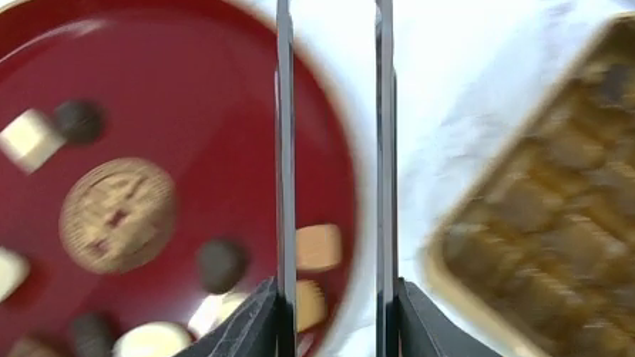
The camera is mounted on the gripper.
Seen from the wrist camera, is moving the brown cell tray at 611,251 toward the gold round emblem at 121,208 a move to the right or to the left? Left
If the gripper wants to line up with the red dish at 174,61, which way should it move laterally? Left
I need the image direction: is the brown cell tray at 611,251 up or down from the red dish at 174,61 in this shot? Down
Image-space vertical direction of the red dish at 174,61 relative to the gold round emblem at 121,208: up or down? Up
